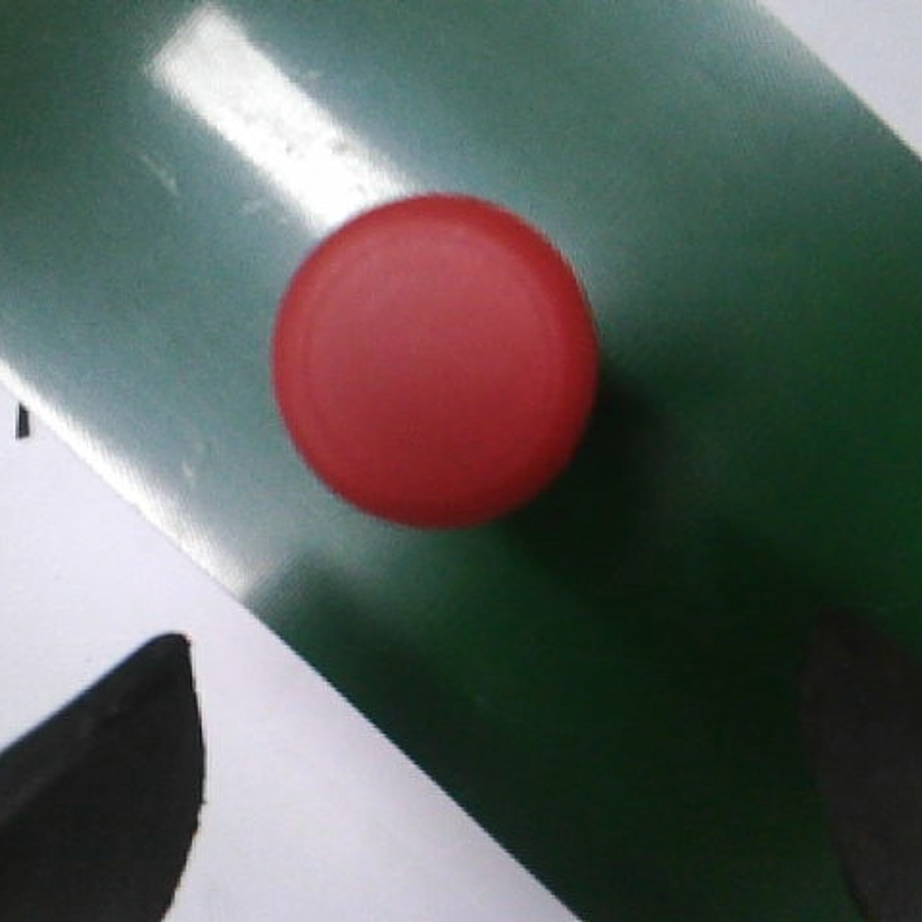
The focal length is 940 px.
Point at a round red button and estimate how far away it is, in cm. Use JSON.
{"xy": [436, 340], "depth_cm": 9.5}
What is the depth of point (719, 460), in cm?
17.8
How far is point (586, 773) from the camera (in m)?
0.18
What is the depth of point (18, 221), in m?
0.18
